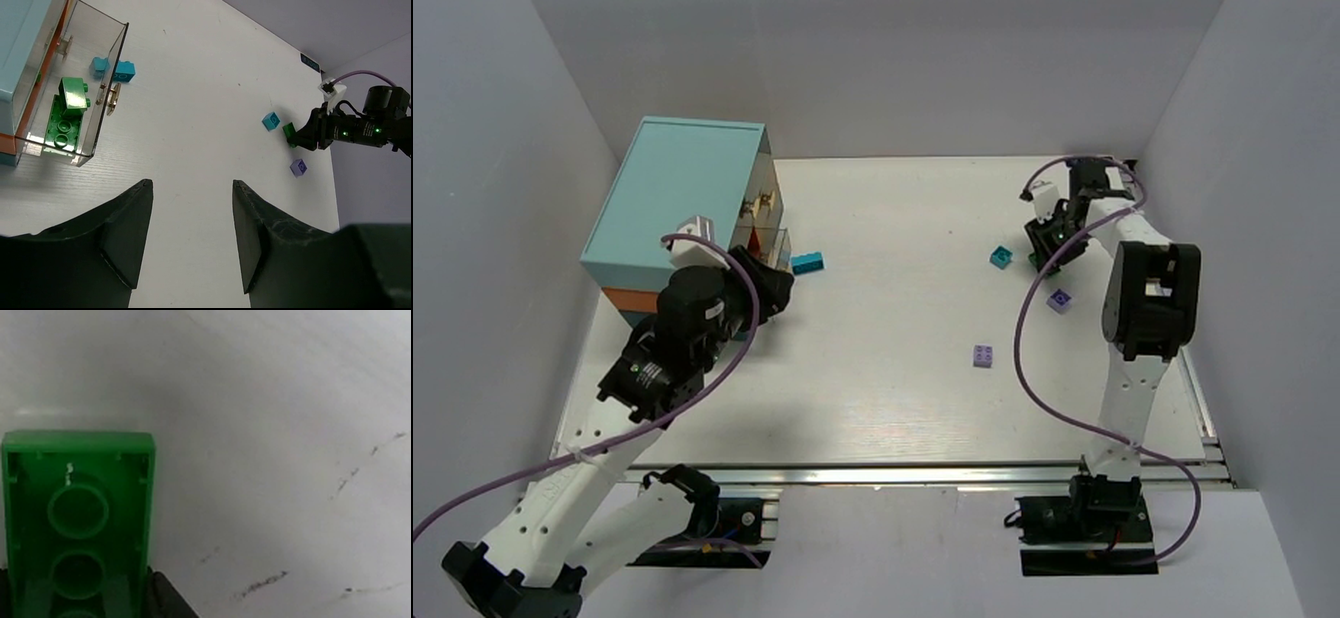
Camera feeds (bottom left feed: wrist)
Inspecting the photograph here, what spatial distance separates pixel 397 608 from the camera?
0.166 m

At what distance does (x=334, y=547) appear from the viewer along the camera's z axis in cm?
15.6

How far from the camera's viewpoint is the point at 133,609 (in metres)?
0.142

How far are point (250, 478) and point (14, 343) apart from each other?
61 millimetres

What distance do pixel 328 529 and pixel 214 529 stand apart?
0.028m

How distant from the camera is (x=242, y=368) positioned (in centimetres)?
13.6

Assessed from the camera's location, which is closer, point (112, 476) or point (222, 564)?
point (112, 476)

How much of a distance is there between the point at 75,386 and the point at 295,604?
8.0 centimetres

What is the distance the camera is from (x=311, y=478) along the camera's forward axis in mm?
148

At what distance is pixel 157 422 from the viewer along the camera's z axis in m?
0.137

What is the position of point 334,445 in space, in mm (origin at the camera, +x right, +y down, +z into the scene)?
(29, -4, 146)

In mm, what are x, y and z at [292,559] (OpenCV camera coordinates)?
(21, 24, 155)

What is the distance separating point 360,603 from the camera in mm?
164

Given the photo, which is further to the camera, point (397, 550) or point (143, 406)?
point (397, 550)

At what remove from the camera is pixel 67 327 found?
0.126 metres

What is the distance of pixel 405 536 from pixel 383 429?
0.097 ft

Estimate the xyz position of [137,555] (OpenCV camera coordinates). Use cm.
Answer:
(-1.6, 2.1, 13.7)

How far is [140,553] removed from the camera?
136 millimetres

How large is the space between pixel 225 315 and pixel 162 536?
53 millimetres
